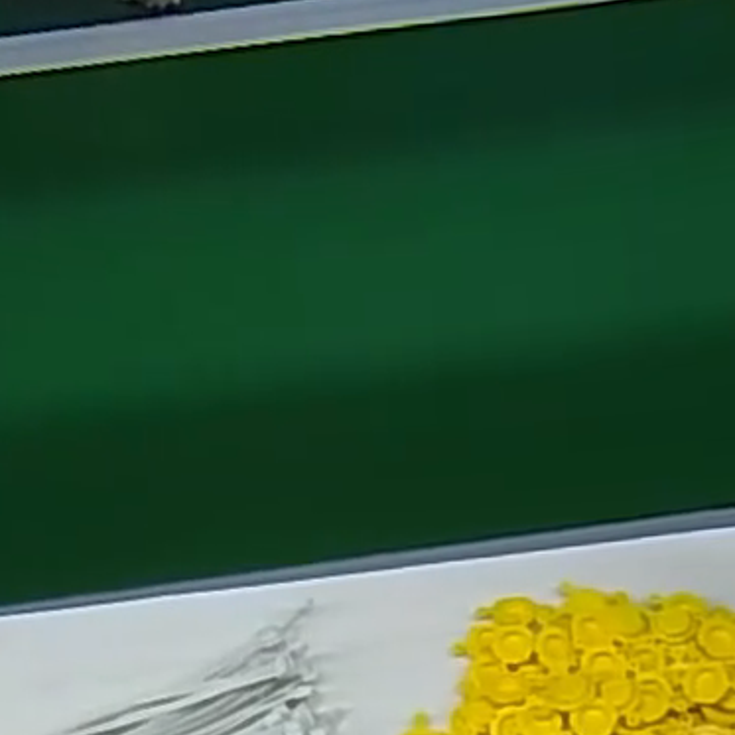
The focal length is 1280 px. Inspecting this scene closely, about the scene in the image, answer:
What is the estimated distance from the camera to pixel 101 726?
1.609ft

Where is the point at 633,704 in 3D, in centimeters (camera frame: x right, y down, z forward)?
(9.9, 12.5, 46.9)

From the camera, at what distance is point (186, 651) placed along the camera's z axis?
1.671 feet

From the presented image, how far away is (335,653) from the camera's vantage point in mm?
507

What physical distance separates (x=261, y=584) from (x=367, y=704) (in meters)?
0.067

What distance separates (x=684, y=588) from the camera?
53.2 cm

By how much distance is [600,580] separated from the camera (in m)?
0.538

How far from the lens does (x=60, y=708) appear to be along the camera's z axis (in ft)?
1.636

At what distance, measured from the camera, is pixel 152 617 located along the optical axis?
1.683 ft

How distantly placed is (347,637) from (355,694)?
1.00 inches

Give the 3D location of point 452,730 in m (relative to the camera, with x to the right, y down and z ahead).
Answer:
(0.032, 0.138, 0.481)

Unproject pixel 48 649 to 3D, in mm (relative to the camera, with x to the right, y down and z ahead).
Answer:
(-128, 113, 508)

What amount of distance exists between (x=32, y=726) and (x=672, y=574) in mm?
270

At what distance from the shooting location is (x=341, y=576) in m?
0.528

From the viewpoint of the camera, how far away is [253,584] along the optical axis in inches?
20.53

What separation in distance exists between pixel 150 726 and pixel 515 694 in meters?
0.140
